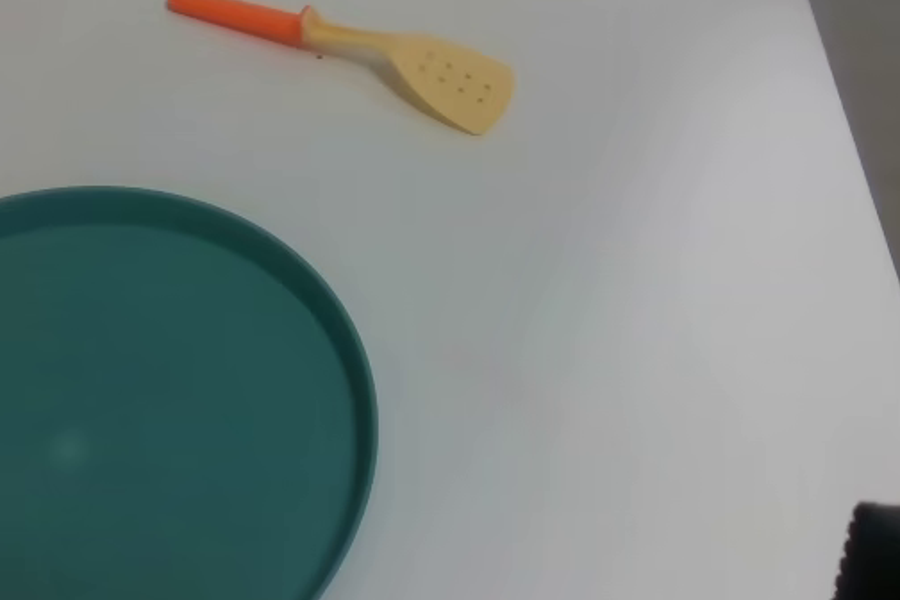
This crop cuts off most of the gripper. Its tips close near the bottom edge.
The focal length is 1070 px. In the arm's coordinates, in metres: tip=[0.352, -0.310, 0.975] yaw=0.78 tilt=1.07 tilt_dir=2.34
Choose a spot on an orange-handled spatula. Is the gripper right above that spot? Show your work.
Orange-handled spatula: pixel (350, 45)
Where the gripper would land: below the picture
Gap right in the picture: about -0.006 m
Gap up in the picture: about 0.387 m
Picture right, in the arm's axes = (cos(yaw), sin(yaw)) = (cos(0.78), sin(0.78)) = (0.711, 0.703)
Picture up, in the arm's axes = (-sin(yaw), cos(yaw)) = (-0.703, 0.711)
Move = gap right * picture right + gap up * picture up = -0.006 * (0.711, 0.703) + 0.387 * (-0.703, 0.711) = (-0.276, 0.271) m
Goal = tip + move = (0.352, -0.310) + (-0.276, 0.271) = (0.076, -0.039) m
Distance to move = sqrt((-0.276)^2 + 0.271^2) = 0.387 m
Lined up (within 0.02 m)? 0.387 >= 0.02, so no
